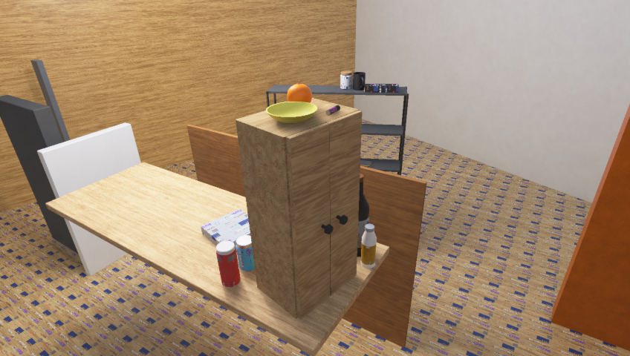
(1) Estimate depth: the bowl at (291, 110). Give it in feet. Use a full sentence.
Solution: The bowl at (291, 110) is at a depth of 3.1 ft.
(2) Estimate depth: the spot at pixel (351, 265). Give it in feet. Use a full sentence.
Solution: The spot at pixel (351, 265) is at a depth of 3.9 ft.
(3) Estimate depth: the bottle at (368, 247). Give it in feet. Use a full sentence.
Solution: The bottle at (368, 247) is at a depth of 4.0 ft.
